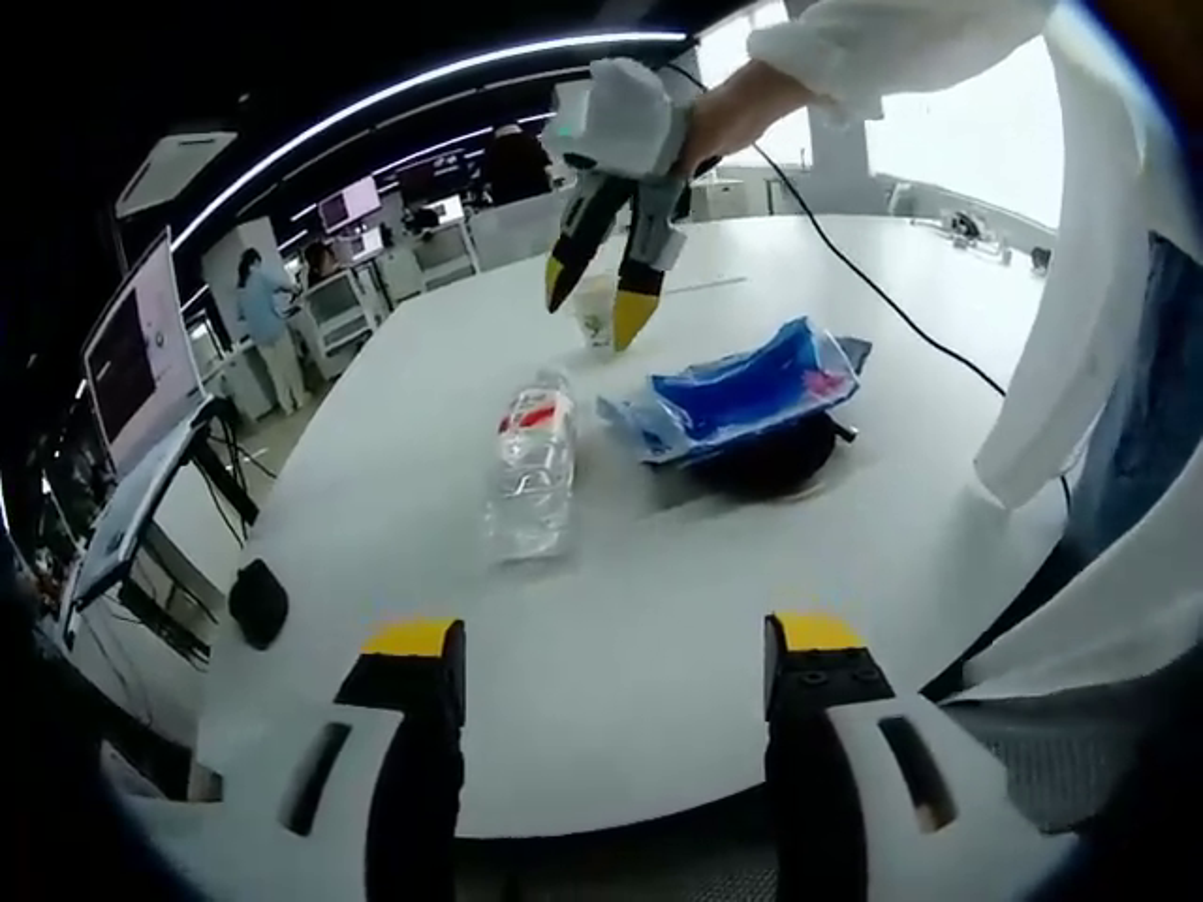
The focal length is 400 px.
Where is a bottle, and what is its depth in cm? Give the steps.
Position in the image: (529, 512)
Edges: (497, 463), (572, 469)
Span in pixels = √((572 - 497)² + (469 - 463)²) = 75 px
Physical span ≈ 5.0 cm
Depth = focal length · physical span / span in pixels = 400 · 5.0 / 75 = 26.7 cm
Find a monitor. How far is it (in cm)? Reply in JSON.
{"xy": [358, 198], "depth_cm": 237.1}
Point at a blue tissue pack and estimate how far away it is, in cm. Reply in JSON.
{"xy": [687, 414], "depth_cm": 25.5}
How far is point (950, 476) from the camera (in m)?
0.215
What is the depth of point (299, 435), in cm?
226.7
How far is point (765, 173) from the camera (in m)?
2.813
